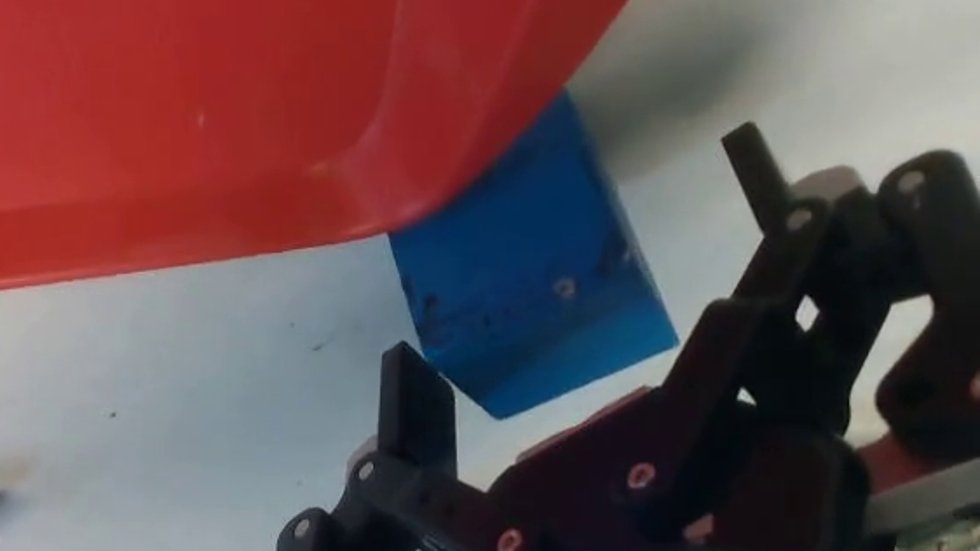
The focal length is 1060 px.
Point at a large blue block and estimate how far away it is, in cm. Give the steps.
Position in the image: (532, 295)
Opposite edges: (411, 311), (624, 218)
Size in pixels = sqrt((624 - 411)**2 + (311 - 218)**2) = 232 px
Actual size ~ 5.0 cm
Distance from the camera = focal length * actual size / size in pixels = 1060 * 5.0 / 232 = 22.8 cm
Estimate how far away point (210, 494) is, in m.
0.39
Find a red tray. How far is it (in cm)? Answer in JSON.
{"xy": [79, 117], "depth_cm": 20.4}
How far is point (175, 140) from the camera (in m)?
0.21
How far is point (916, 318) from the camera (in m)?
0.41
